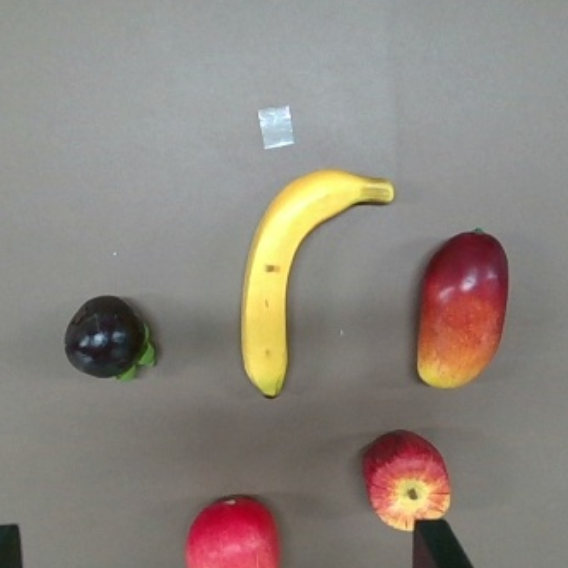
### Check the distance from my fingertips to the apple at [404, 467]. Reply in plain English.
It measures 35.9 centimetres.

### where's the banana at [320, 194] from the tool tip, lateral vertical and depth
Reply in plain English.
To get to the banana at [320, 194]: 5.2 centimetres right, 10.1 centimetres up and 34.1 centimetres forward.

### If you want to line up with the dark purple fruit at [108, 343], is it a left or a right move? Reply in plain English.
That's left.

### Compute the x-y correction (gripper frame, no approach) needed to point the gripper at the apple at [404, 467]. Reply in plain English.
To line the gripper up with the apple at [404, 467] in its own frame, it should move 11.5 centimetres right and 10.3 centimetres down.

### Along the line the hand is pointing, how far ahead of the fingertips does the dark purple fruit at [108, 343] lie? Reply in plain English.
About 32.1 centimetres along the axis.

